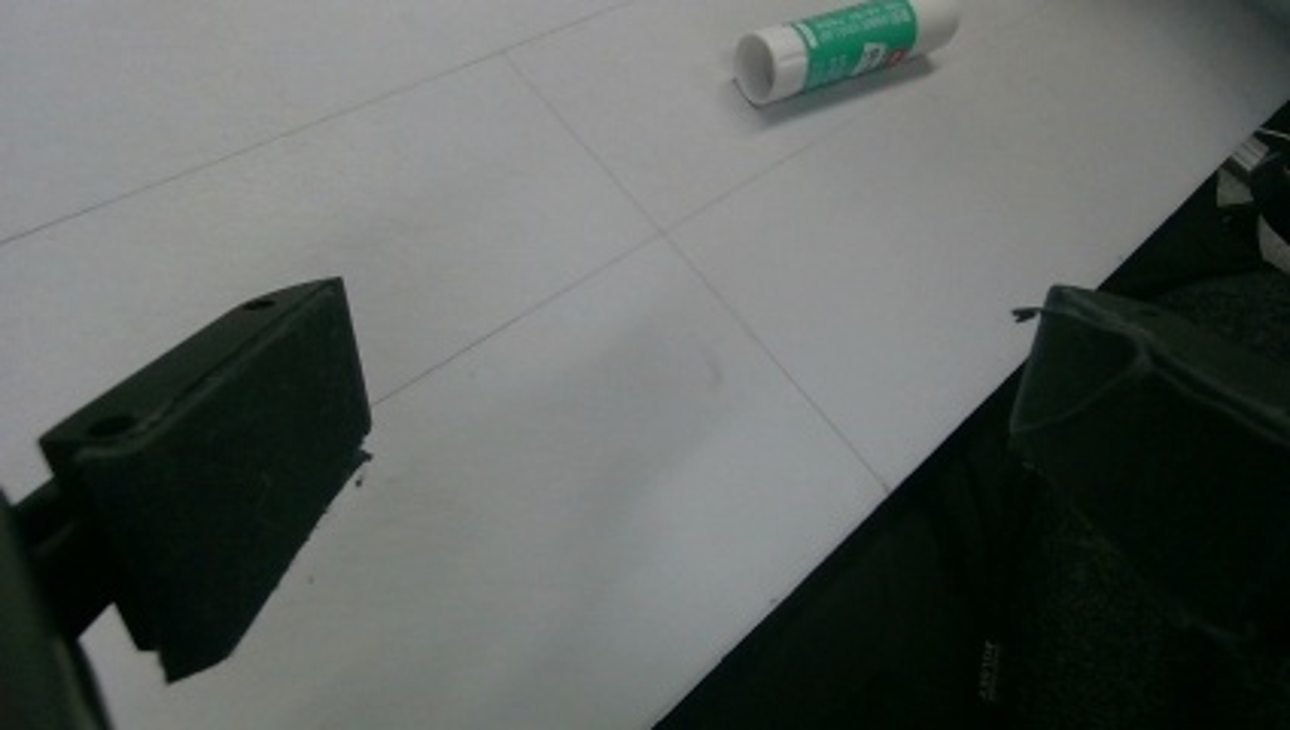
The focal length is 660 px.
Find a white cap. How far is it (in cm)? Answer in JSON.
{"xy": [771, 50], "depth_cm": 23.1}
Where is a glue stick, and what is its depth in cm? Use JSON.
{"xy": [822, 50], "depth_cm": 23.8}
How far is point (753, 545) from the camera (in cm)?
18.0
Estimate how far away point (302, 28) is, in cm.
22.4
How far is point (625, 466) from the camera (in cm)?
18.3
